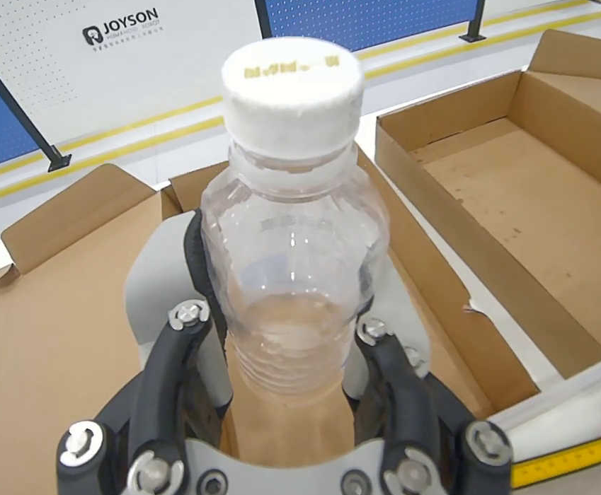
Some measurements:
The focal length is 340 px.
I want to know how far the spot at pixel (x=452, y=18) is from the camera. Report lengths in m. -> Approximately 2.294 meters
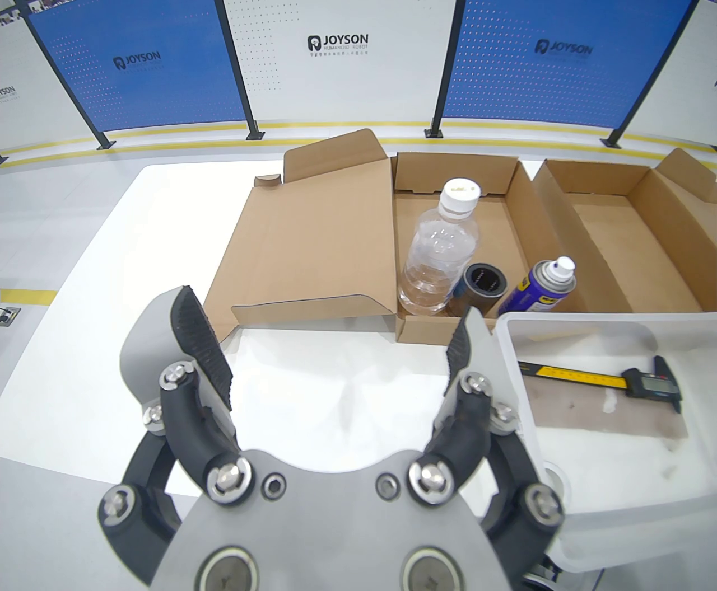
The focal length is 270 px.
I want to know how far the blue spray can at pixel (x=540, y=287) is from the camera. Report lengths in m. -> Approximately 0.278 meters
